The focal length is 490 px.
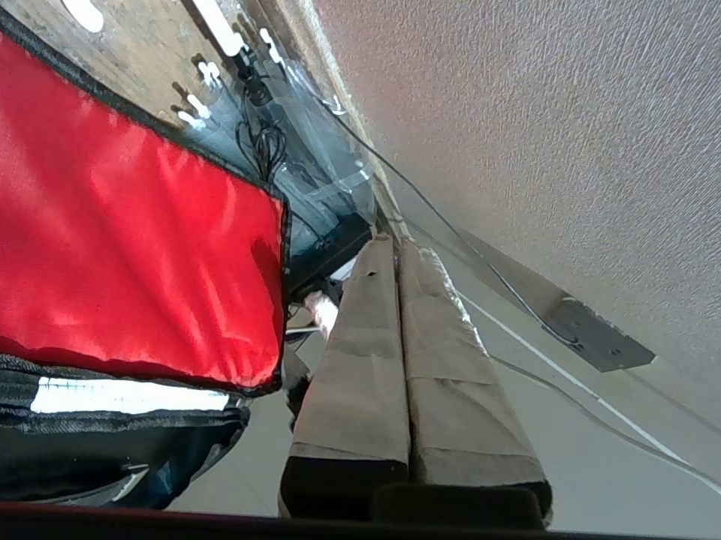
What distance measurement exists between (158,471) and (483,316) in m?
0.548

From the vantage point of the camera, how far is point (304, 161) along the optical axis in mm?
492

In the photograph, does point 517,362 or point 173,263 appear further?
point 517,362

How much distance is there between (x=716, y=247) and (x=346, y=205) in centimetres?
41.5

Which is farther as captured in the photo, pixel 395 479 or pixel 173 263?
pixel 173 263

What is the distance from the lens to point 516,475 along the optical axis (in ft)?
0.232

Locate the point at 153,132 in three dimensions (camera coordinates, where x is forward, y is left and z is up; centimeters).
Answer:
(32.2, 13.8, 9.2)

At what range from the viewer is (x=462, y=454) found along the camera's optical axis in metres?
0.073

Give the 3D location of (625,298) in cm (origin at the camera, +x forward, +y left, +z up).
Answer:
(36.5, -19.7, -2.1)

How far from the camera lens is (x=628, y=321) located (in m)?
0.399

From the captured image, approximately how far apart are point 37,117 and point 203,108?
0.535ft

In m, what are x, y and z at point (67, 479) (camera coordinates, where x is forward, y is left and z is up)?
(0.329, 0.203, -0.146)

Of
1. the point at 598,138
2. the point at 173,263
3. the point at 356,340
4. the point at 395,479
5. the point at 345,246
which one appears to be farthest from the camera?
the point at 345,246

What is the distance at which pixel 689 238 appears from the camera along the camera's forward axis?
0.251m

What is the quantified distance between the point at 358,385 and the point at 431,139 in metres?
0.330

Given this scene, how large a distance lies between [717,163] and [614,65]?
57mm

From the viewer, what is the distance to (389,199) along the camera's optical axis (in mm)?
597

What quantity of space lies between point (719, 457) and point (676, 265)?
0.367 m

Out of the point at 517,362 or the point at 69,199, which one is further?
the point at 517,362

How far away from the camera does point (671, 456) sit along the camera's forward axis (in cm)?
62.0

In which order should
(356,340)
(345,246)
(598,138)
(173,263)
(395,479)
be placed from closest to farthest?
(395,479)
(356,340)
(598,138)
(173,263)
(345,246)

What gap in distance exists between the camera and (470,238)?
52.7 cm

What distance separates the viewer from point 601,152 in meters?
0.246
